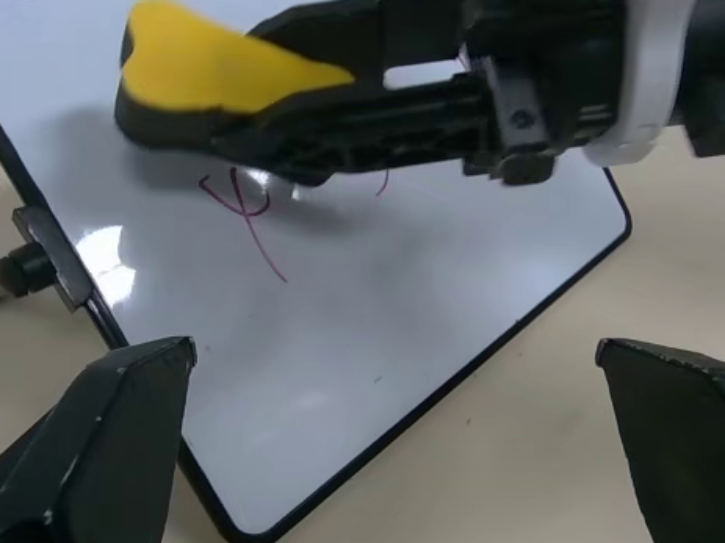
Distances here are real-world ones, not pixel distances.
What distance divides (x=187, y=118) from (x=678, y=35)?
0.384ft

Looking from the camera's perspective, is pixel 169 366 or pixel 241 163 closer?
pixel 169 366

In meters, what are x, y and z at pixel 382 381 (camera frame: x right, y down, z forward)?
(0.007, 0.036, 0.202)

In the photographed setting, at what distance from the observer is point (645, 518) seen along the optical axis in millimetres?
87

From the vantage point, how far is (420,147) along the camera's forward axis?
0.523ft

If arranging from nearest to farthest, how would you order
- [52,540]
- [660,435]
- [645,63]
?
[52,540] → [660,435] → [645,63]

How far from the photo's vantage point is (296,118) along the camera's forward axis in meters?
0.153

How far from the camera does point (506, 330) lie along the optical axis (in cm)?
23.9

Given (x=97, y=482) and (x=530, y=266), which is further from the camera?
(x=530, y=266)

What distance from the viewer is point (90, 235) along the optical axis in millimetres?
150

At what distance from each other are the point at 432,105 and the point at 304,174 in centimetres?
3.9

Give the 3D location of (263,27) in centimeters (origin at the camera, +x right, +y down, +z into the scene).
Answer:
(-2.7, -6.7, 17.2)

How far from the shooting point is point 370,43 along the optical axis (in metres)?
0.179

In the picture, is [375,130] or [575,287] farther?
[575,287]

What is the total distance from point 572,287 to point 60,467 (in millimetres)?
268

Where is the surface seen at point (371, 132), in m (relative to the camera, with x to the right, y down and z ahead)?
(0.002, -0.034, 0.154)

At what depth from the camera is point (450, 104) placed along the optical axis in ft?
0.500

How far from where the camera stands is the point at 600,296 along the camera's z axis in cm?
29.6

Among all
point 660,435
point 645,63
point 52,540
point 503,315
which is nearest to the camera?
point 52,540

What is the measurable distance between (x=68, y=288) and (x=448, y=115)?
0.099 m

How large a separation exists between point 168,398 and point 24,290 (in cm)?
6.9

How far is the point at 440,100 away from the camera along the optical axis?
0.152 metres
